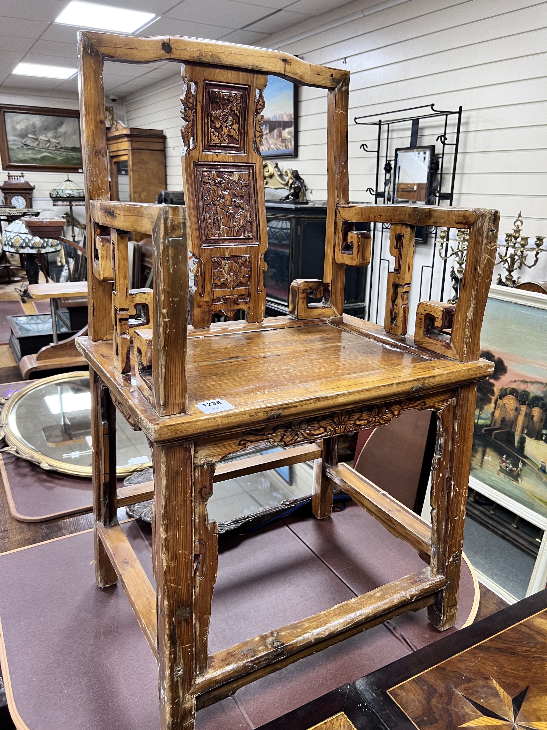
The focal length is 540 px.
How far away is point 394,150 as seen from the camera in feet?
10.3

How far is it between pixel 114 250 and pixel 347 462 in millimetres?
2252

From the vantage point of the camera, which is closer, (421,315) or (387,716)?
(387,716)

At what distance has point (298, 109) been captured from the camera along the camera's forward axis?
4.02m

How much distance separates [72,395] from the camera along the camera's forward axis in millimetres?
2631

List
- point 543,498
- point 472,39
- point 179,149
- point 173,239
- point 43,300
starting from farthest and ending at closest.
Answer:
point 179,149 > point 43,300 > point 472,39 > point 543,498 > point 173,239

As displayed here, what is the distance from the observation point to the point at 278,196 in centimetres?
407

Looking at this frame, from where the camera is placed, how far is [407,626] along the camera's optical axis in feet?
4.30

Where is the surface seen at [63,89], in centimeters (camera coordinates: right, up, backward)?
(-295, 388, -758)

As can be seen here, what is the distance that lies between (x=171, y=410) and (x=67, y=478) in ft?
4.55

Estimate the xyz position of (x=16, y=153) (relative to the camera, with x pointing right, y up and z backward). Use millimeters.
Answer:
(-3781, 3114, -7922)

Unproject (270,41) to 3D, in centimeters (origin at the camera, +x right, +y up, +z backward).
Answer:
(-2, 259, -432)

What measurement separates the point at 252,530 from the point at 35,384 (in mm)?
1596

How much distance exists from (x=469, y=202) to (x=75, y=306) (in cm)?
262

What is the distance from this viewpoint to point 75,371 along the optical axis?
118 inches

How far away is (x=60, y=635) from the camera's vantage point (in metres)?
1.24

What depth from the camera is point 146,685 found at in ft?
3.70

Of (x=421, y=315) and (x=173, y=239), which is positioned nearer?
(x=173, y=239)

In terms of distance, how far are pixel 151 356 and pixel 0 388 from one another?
2372 mm

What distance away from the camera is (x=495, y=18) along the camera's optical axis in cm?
246

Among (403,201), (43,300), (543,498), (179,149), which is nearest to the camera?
(543,498)

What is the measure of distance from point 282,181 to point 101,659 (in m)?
3.73

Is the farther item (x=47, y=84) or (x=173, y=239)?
(x=47, y=84)
